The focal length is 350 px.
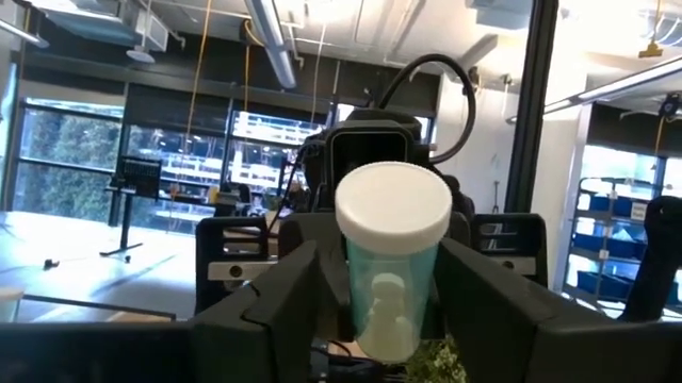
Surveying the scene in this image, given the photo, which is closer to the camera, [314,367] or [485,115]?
[314,367]

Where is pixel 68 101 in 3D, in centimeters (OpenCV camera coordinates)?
(-338.1, -114.5, 418.1)

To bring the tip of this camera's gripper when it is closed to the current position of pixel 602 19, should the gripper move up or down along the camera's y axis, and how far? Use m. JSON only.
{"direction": "up", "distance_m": 1.552}

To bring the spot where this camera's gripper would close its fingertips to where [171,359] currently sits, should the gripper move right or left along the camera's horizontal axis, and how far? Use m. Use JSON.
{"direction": "left", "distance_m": 0.029}

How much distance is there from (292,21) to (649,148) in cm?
492.8

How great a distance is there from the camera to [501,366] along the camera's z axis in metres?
0.069

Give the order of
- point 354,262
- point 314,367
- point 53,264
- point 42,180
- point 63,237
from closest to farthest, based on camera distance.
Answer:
point 354,262 → point 314,367 → point 53,264 → point 63,237 → point 42,180

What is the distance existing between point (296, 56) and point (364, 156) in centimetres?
458.0

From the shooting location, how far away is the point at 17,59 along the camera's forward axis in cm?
410.6

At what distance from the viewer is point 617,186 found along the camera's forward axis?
4.421 m

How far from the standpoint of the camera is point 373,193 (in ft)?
0.264

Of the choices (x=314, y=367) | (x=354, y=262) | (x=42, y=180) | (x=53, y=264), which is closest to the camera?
(x=354, y=262)

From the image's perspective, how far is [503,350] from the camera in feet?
0.222

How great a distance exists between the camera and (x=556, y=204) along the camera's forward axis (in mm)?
4367

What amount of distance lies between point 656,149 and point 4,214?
8.362m

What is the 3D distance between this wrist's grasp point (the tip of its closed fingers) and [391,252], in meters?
0.036

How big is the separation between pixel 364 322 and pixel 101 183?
507.7cm

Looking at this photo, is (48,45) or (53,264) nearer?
(53,264)

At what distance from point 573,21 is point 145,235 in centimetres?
493.1

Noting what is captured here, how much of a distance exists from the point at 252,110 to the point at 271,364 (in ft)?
15.036

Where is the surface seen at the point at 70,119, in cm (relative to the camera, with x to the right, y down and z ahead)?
(-336.0, -92.5, 418.8)

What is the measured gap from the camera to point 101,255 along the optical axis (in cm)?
353.6

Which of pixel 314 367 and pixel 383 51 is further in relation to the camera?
pixel 383 51

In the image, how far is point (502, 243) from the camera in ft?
0.633

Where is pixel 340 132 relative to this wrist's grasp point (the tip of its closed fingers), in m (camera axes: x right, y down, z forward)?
(-0.012, -0.054, 0.085)

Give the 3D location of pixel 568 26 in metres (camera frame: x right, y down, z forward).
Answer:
(2.067, -1.561, 3.149)

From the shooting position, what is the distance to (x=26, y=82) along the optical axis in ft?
13.547
